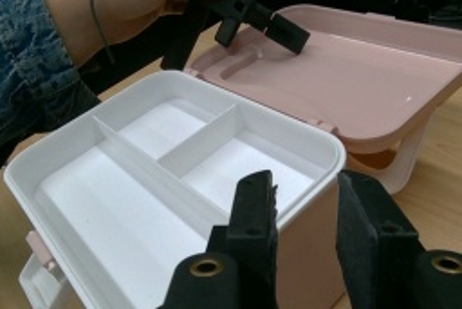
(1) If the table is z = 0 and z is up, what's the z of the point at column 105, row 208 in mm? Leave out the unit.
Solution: 106
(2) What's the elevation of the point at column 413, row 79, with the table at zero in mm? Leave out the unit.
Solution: 90
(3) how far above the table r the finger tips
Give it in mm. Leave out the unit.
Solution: 201
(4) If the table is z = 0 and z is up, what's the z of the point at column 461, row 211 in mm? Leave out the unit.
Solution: 0
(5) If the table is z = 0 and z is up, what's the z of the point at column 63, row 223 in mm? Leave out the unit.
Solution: 108
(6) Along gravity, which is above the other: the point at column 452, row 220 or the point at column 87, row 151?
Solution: point at column 87, row 151
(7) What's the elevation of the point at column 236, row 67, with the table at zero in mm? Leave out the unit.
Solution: 103
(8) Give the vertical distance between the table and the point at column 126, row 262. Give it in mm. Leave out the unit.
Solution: 105
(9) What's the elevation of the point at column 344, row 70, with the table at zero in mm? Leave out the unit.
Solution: 94
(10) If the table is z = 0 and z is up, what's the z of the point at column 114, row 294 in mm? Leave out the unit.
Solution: 107
